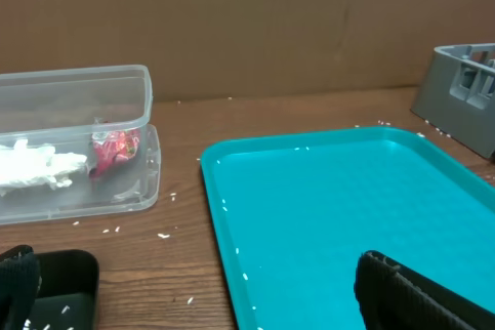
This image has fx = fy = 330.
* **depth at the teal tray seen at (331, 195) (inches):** 14.7
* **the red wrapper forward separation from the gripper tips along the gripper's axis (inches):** 8.6
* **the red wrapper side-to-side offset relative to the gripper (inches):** left by 3.2
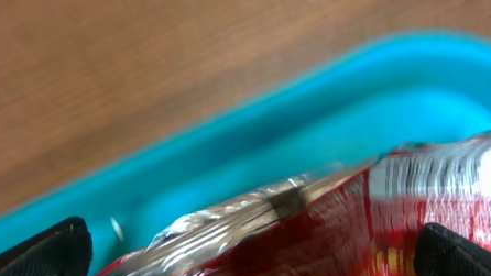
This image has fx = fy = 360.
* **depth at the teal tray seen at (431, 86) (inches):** 5.0
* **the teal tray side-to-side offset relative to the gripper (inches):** right by 2.5
